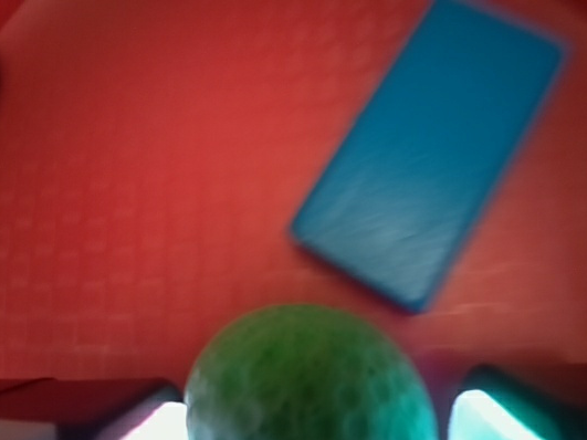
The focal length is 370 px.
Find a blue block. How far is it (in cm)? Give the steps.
Position in the image: (430, 177)
Edges: (364, 109), (496, 184)
Apparent span = sqrt((496 - 364)^2 + (184 - 109)^2) = 152 px
Physical span ≈ 3.5 cm
Depth = focal length * physical span / apparent span = 370 * 3.5 / 152 = 8.5 cm
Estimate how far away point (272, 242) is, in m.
0.092
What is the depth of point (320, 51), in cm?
9.5
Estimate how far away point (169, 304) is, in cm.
9.3
